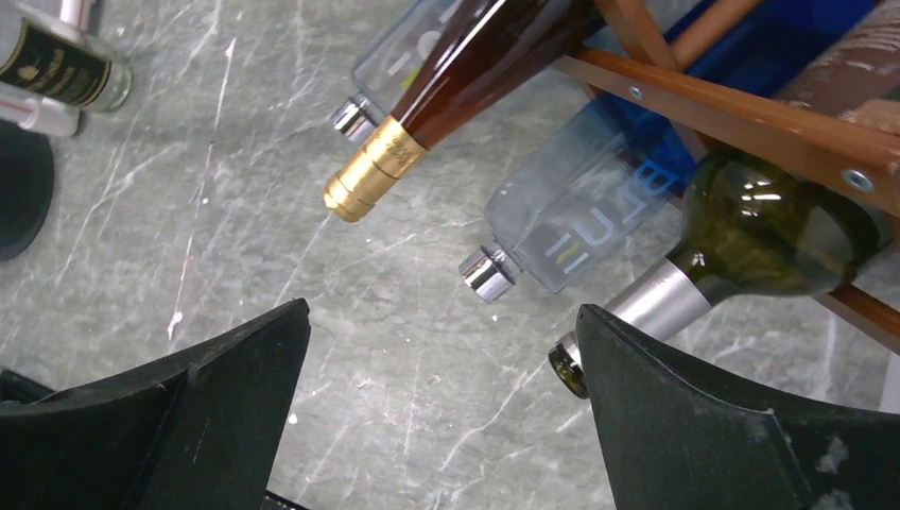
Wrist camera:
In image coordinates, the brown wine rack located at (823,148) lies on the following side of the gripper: right.
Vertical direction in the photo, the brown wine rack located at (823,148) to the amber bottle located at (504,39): up.
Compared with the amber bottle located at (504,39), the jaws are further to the left in the image.
